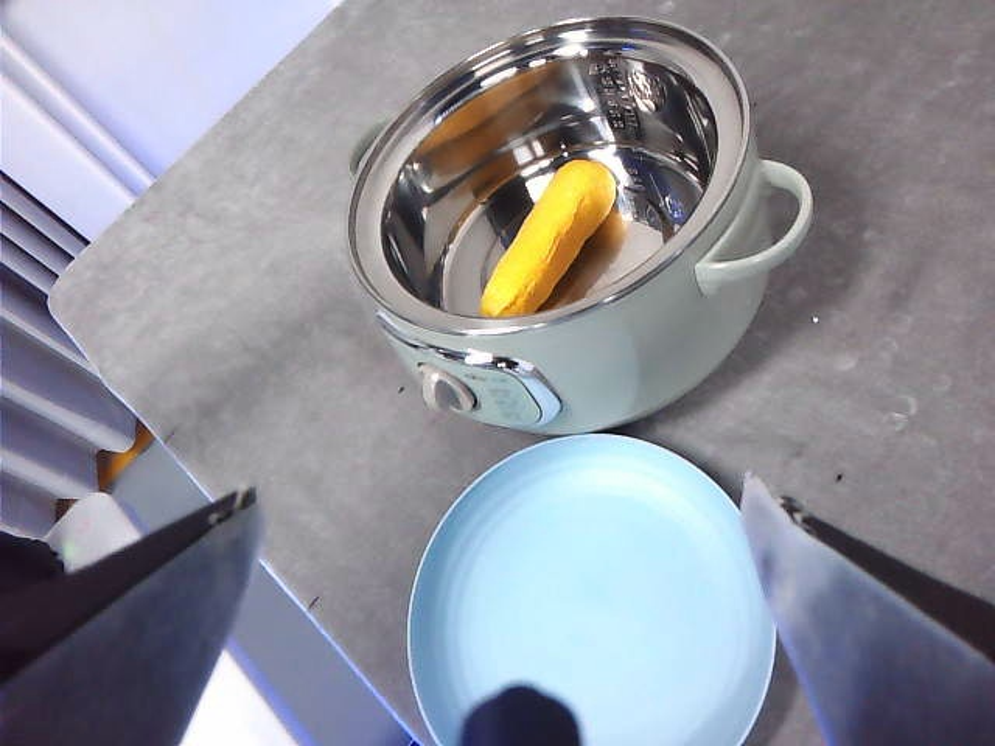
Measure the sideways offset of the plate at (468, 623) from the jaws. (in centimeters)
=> left: 2.4 centimeters
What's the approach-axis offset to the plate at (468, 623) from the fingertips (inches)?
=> about 8.4 inches
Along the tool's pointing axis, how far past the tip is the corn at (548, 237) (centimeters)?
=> about 32.0 centimeters
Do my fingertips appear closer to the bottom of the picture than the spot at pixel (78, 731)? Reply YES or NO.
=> NO
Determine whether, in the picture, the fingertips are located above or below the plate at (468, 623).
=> above
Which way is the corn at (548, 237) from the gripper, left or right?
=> right
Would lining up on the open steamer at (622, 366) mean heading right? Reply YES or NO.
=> YES
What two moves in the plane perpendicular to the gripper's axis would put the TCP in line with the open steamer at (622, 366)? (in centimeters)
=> right: 6.1 centimeters and down: 6.1 centimeters
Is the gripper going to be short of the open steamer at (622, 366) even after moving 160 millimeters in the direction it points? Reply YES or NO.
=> YES
